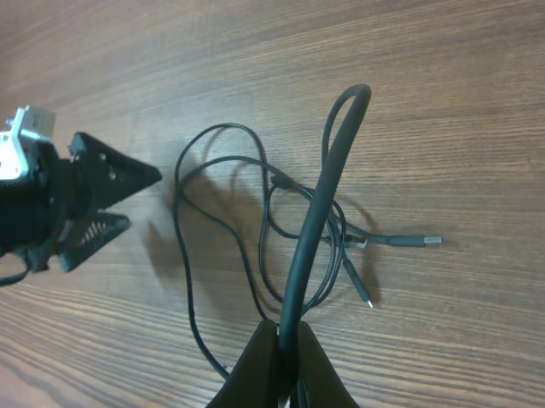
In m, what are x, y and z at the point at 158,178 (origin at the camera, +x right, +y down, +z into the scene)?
(-0.107, -0.024, 0.351)

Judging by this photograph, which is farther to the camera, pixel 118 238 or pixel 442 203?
pixel 118 238

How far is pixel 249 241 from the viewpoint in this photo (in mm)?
349

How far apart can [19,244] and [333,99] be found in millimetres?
278

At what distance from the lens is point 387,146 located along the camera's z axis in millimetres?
298

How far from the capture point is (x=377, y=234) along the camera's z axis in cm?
29.2

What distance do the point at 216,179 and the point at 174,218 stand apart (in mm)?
65

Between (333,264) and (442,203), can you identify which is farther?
(333,264)

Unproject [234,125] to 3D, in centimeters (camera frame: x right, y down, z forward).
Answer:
(-3.8, -8.0, 37.5)

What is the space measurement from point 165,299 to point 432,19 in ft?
1.19

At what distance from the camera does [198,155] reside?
395 millimetres

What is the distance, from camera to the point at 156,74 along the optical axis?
17.54 inches

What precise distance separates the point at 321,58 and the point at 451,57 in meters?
0.11

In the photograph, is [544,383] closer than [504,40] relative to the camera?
Yes

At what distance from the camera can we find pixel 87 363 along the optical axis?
0.43m

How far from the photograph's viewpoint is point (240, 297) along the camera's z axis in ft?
1.13

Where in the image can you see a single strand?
(317,204)

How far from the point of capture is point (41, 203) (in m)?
0.28
